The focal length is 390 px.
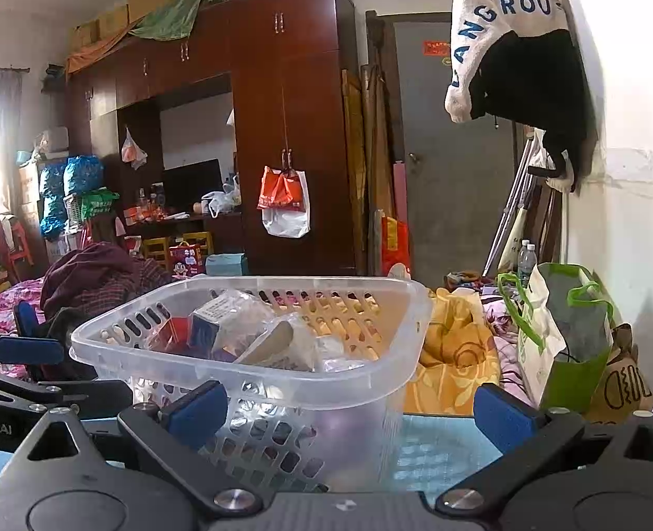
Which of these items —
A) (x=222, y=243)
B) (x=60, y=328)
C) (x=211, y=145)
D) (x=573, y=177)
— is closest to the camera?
(x=60, y=328)

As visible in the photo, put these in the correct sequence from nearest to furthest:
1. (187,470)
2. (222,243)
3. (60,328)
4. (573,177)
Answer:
1. (187,470)
2. (60,328)
3. (573,177)
4. (222,243)

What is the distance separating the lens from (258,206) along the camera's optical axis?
2.517 m

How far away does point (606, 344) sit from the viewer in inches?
23.33

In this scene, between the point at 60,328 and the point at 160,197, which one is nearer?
the point at 60,328

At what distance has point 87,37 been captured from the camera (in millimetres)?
2664

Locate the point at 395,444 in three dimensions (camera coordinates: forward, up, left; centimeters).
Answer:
(29.2, -14.7, -5.5)

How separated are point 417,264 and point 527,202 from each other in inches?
46.96

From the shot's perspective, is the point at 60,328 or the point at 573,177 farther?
the point at 573,177

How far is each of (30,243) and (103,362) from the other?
363.6cm

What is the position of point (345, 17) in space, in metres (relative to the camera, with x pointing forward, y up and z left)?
(2.301, 1.724, -0.102)

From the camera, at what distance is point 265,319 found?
31.9 cm

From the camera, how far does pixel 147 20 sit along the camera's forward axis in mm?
2438

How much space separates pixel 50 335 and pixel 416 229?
2311mm

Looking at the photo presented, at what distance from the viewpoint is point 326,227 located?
2.501 metres

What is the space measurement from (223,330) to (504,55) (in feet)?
3.769

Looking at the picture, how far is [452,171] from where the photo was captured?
2.494 meters

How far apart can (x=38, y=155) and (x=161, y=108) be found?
1240mm

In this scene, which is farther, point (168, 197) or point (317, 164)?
point (168, 197)

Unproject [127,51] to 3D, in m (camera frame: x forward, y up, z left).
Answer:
(2.581, 1.806, 1.686)

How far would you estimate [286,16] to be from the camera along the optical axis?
2.201 metres

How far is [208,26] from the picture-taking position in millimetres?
2350

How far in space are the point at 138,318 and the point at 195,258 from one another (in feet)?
7.666
